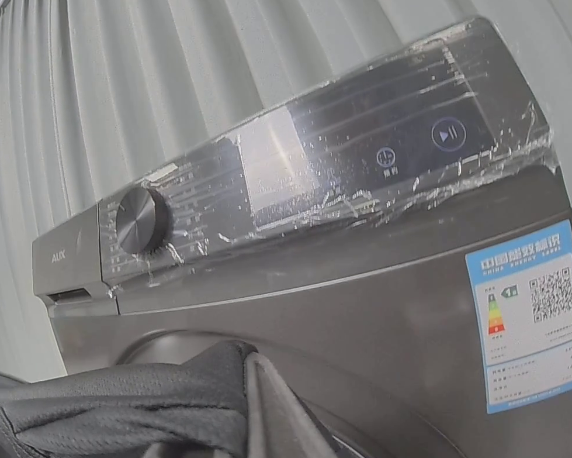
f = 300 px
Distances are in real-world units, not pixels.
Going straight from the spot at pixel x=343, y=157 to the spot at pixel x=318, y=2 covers 73.6 cm.
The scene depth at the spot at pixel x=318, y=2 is 67.1 cm.
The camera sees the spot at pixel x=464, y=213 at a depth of 16.3 cm.
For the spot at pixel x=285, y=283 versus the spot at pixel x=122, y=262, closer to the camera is the spot at pixel x=285, y=283.
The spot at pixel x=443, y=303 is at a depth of 17.5 cm.
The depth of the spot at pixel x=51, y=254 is 33.5 cm.
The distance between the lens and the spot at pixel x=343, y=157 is 18.0 cm.
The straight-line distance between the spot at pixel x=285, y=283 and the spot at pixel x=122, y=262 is 16.4 cm.
